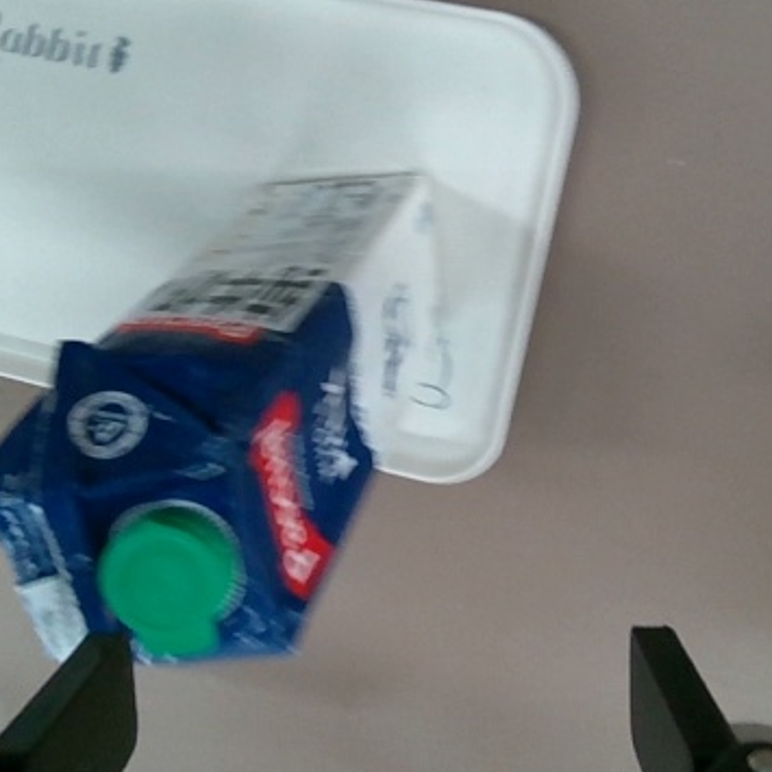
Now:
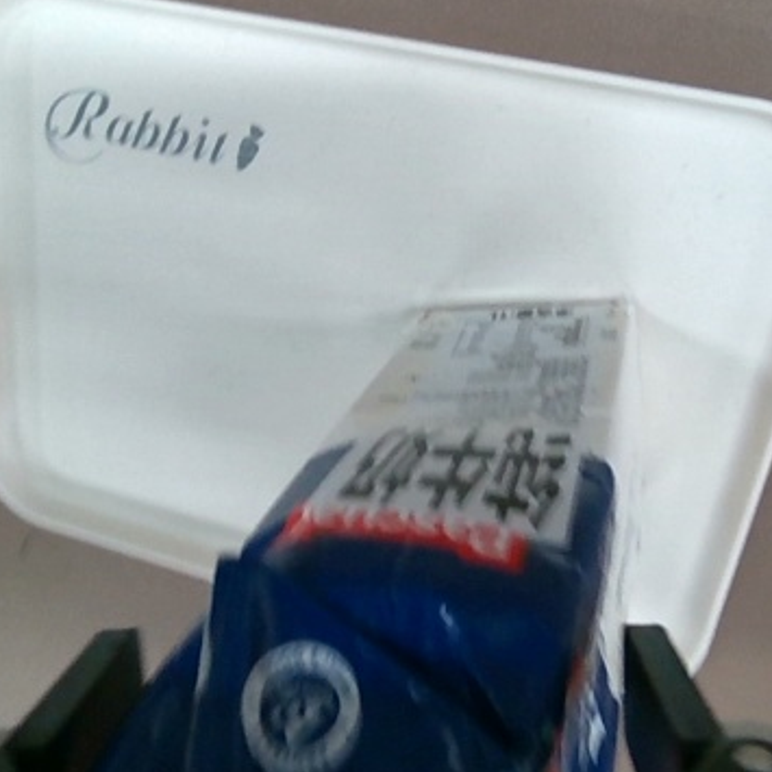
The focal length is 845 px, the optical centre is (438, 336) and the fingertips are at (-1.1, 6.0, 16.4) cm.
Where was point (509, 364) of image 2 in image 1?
[313, 223]
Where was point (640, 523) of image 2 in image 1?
[446, 346]
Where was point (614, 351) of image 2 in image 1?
[389, 210]
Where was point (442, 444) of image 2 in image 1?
[236, 277]
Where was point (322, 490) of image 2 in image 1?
[144, 306]
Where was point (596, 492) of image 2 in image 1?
[330, 302]
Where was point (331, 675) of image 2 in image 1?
[128, 404]
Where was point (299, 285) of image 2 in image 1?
[168, 168]
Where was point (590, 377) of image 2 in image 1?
[364, 229]
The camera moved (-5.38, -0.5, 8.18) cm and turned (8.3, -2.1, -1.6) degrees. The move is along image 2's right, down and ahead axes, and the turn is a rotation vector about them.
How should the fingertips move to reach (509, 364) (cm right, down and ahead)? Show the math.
In image 1: (313, 223)
Lens distortion: small
Corrected for the turn = (313, 223) rotated by (-8.3, 2.1, 1.6) degrees = (347, 343)
Parallax in x = 347 − 509 = -162 px
Pixels from centre = 347 − 438 = -91 px
Depth = (focal length × move right − pixels from centre × move ahead) ÷ parallax = (845 × (-5.38) − (-91) × 8.18) ÷ (-162) = (-4546.1 − (-744.38)) ÷ (-162) = -3801.72 ÷ (-162) = 23.5 cm
Right of the camera = (x − centre x) × depth ÷ focal length = (509 − 438) × 23.5 ÷ 845 = 2.0 cm
Down from the camera = (y − centre y) × depth ÷ focal length = (364 − 336) × 23.5 ÷ 845 = 0.8 cm
From the fingertips = (right, down, depth) − fingertips = (2.0, 0.8, 23.5) − (-1.1, 6.0, 16.4) = (3.1, -5.2, 7.1) cm
Between the fingers? no
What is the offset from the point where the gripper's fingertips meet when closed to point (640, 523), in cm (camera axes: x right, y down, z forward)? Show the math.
In image 1: (446, 346)
Lens distortion: small
Corrected for the turn = (446, 346) rotated by (-8.3, 2.1, 1.6) degrees = (475, 470)
Parallax in x = 475 − 640 = -165 px
Pixels from centre = 475 − 438 = 37 px
Depth = (focal length × move right − pixels from centre × move ahead) ÷ parallax = (845 × (-5.38) − 37 × 8.18) ÷ (-165) = (-4546.1 − 302.66) ÷ (-165) = -4848.76 ÷ (-165) = 29.4 cm
Right of the camera = (x − centre x) × depth ÷ focal length = (640 − 438) × 29.4 ÷ 845 = 7.0 cm
Down from the camera = (y − centre y) × depth ÷ focal length = (523 − 336) × 29.4 ÷ 845 = 6.5 cm
From the fingertips = (right, down, depth) − fingertips = (7.0, 6.5, 29.4) − (-1.1, 6.0, 16.4) = (8.1, 0.5, 13.0) cm
Between the fingers? no
